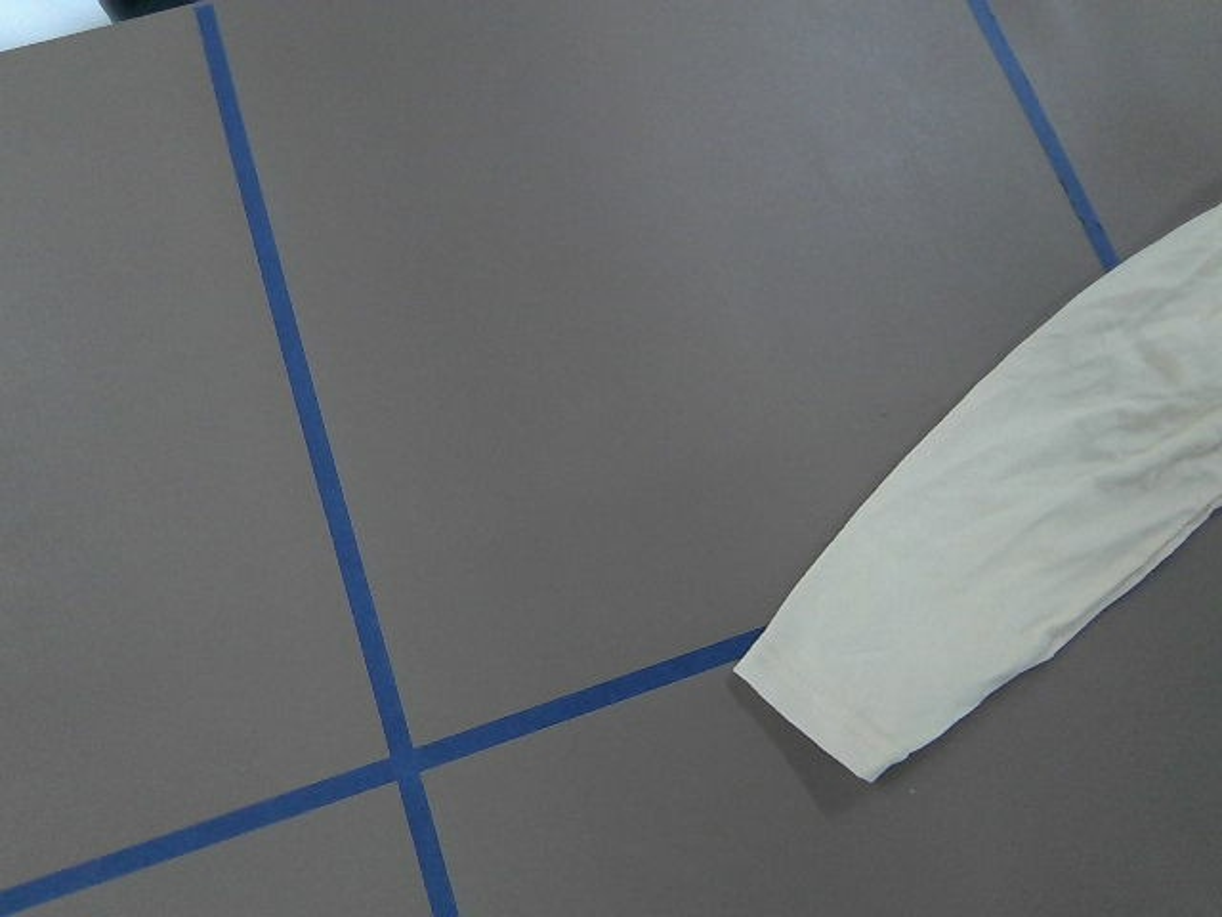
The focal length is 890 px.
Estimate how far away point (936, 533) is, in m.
0.40
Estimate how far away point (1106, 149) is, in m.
0.47
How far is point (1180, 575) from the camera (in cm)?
41.0
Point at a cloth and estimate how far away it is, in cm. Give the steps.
Location: (1072, 472)
Endpoints: (951, 411), (1121, 593)
Size in the image = √((1121 - 951)² + (593 - 411)²) = 249 px
Actual size ≈ 11.1 cm
Depth = focal length · actual size / size in the image = 890 · 11.1 / 249 = 39.7 cm
